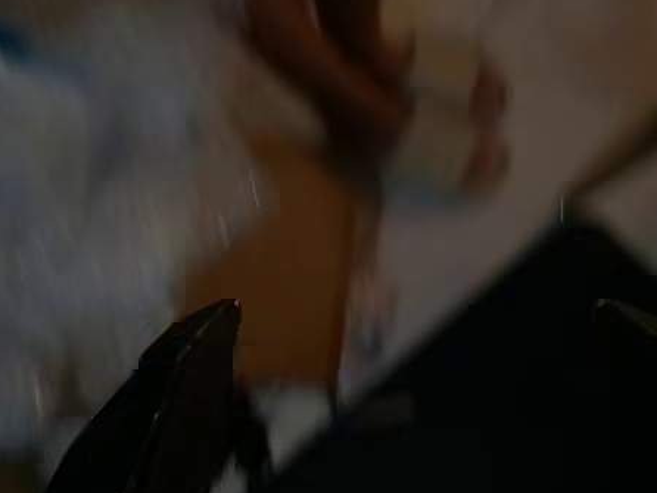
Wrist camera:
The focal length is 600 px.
please estimate depth for point (x=99, y=434) -> about 77mm
Is point (x=622, y=314) located more distant from the camera compared to point (x=411, y=133)? -> no
Please verify whether the lens is less than 2000mm from point (x=598, y=66). -> yes
camera to point (x=485, y=46) distance pls -> about 842mm
How far apart, point to point, are point (x=367, y=165) and point (x=408, y=49)? -> about 166mm
What depth would a depth sensor at the camera report for point (x=367, y=165)? -> about 827mm
